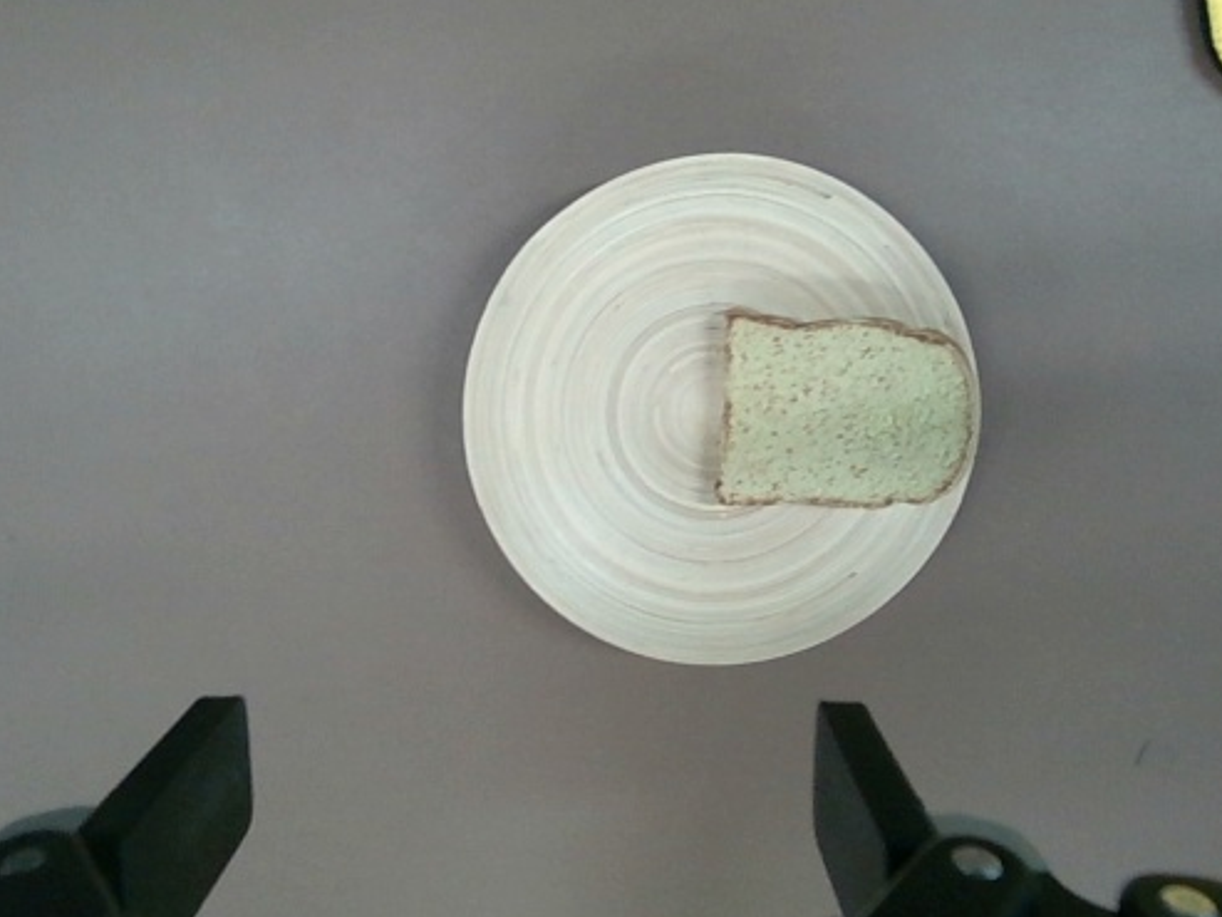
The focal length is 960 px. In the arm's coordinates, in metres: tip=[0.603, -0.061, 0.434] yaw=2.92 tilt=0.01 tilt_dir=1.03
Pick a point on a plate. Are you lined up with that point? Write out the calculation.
Plate: at (611, 412)
Going straight down, the gripper lands at: (579, 430)
Gap right in the picture ≈ 0.019 m
Gap up in the picture ≈ 0.009 m
Picture right, in the arm's axes = (cos(yaw), sin(yaw)) = (cos(2.92), sin(2.92)) = (-0.976, 0.220)
Picture up, in the arm's axes = (-sin(yaw), cos(yaw)) = (-0.220, -0.976)
Move = gap right * picture right + gap up * picture up = 0.019 * (-0.976, 0.220) + 0.009 * (-0.220, -0.976) = (-0.021, -0.005) m
New position = tip + move = (0.603, -0.061) + (-0.021, -0.005) = (0.582, -0.066) m
Length of the move = sqrt((-0.021)^2 + (-0.005)^2) = 0.022 m
Lined up (within 0.02 m)? 0.022 >= 0.02, so no
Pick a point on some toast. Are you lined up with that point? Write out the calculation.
Toast: at (843, 412)
Going straight down, the gripper lands at: (579, 430)
Gap right in the picture ≈ 0.156 m
Gap up in the picture ≈ 0.010 m
Picture right, in the arm's axes = (cos(yaw), sin(yaw)) = (cos(2.92), sin(2.92)) = (-0.976, 0.220)
Picture up, in the arm's axes = (-sin(yaw), cos(yaw)) = (-0.220, -0.976)
Move = gap right * picture right + gap up * picture up = 0.156 * (-0.976, 0.220) + 0.010 * (-0.220, -0.976) = (-0.154, 0.025) m
New position = tip + move = (0.603, -0.061) + (-0.154, 0.025) = (0.449, -0.036) m
Length of the move = sqrt((-0.154)^2 + 0.025^2) = 0.156 m
Lined up (within 0.02 m)? 0.156 >= 0.02, so no
